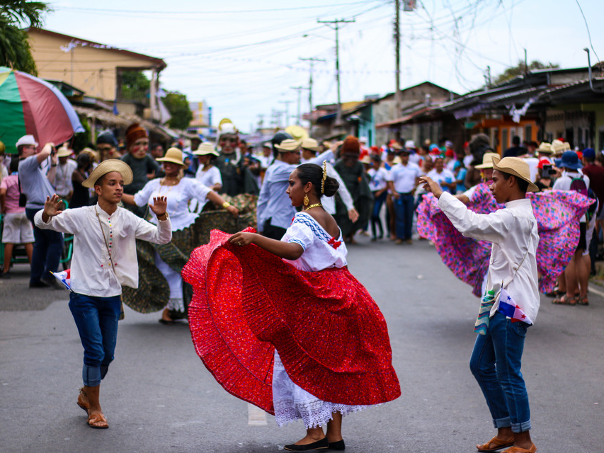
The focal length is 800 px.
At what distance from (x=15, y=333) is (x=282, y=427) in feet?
13.3

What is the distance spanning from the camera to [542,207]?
8089mm

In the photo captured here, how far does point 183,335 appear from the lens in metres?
8.36

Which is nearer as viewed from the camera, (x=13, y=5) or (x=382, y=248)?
(x=13, y=5)

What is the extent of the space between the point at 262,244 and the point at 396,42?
37.9m

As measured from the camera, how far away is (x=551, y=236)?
313 inches

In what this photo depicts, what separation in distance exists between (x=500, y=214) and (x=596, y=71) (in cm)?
1519

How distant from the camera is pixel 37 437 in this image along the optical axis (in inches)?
200

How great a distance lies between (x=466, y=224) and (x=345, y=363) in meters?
1.08

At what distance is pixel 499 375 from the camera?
4.75 meters

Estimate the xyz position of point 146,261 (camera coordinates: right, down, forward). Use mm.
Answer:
(-1698, 384, 8741)

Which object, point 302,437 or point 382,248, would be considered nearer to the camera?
point 302,437

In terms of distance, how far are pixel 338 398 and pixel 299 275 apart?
0.77 meters

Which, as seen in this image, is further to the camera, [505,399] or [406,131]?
[406,131]

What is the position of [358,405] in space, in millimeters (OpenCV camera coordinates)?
(341, 1081, 4794)

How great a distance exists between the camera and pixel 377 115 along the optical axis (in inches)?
2283

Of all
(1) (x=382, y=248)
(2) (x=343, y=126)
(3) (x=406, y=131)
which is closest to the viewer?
(1) (x=382, y=248)

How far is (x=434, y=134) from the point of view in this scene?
43753 mm

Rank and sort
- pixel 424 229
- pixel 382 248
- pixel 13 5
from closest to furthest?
pixel 424 229, pixel 13 5, pixel 382 248

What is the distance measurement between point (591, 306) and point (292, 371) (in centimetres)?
670

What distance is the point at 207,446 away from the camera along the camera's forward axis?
16.2ft

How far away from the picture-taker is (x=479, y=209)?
818cm

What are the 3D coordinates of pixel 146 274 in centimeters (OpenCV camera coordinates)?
(-169, 52, 870)
